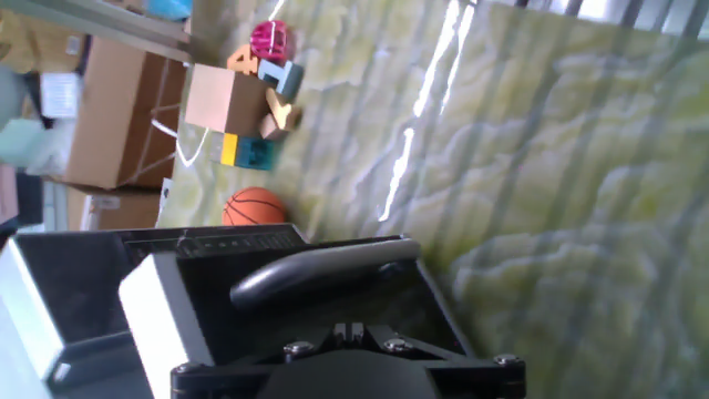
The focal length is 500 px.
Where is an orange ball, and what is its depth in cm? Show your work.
Pixel: (255, 206)
Edges: (224, 207), (282, 204)
Span in the image = sqrt((282 - 224)^2 + (207 - 204)^2) = 58 px
Actual span: about 5.5 cm
Distance from the camera = focal length * actual span / span in the image = 500 * 5.5 / 58 = 47.4 cm
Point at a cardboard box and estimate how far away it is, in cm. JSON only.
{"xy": [116, 147], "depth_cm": 164.6}
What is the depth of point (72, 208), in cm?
162.5
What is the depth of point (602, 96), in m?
0.364
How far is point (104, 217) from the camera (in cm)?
163.8
